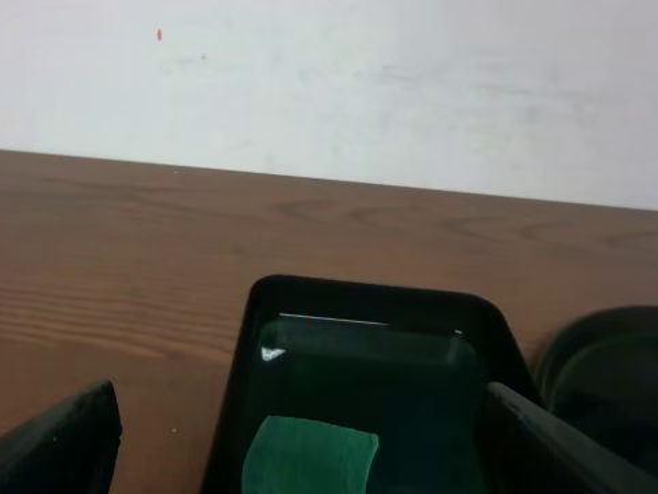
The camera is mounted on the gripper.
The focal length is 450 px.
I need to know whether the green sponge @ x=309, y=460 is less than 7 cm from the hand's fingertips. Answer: No
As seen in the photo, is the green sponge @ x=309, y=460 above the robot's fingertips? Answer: No
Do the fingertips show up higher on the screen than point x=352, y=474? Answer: Yes
